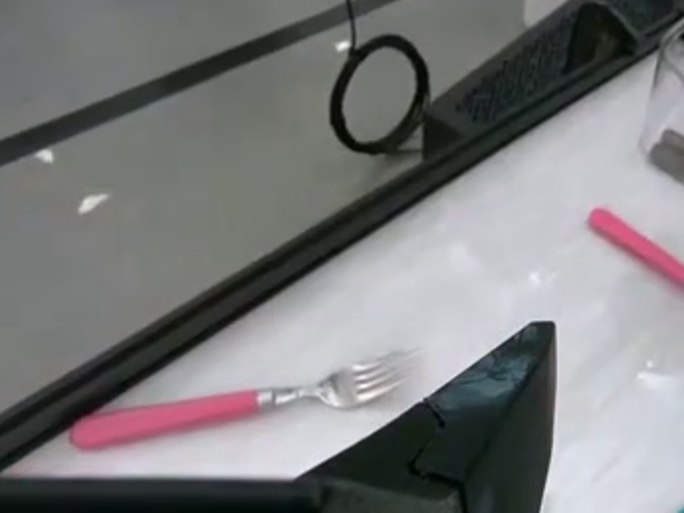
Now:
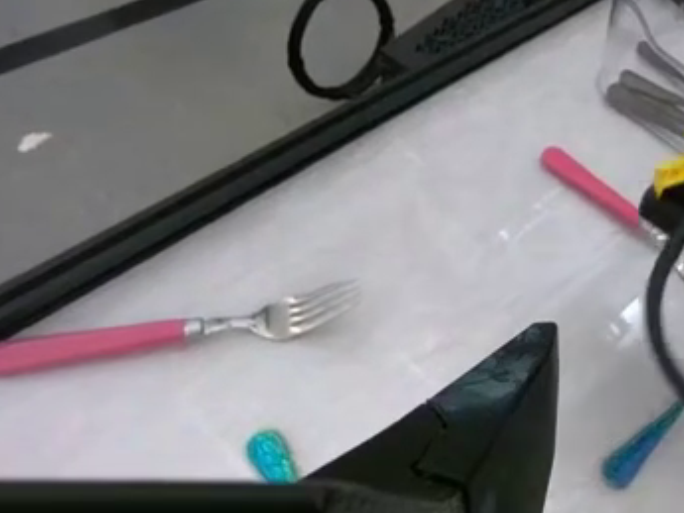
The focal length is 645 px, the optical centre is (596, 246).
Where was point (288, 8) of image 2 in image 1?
[330, 70]
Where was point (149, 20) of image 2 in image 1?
[200, 84]
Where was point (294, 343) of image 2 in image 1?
[361, 411]
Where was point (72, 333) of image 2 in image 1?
[153, 406]
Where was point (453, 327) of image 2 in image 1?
hidden
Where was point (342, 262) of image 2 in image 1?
[403, 328]
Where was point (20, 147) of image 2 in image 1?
[80, 209]
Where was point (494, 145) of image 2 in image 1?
[544, 208]
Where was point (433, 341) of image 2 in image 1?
hidden
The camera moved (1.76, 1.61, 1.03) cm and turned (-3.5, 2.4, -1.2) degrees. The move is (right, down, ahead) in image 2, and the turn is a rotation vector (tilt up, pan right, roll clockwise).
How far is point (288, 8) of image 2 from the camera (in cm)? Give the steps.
Match in image 1: (330, 70)
Lens distortion: small
With the camera's turn undone = (330, 70) rotated by (3.5, -2.4, 1.2) degrees = (297, 17)
Shift in x = 297 - 288 = 9 px, too small to triangulate
Estimated depth ≈ 164.9 cm
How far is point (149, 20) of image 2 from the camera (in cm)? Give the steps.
Match in image 1: (200, 84)
Lens distortion: small
With the camera's turn undone = (200, 84) rotated by (3.5, -2.4, 1.2) degrees = (158, 27)
Shift in x = 158 - 149 = 9 px, too small to triangulate
Estimated depth ≈ 152.2 cm
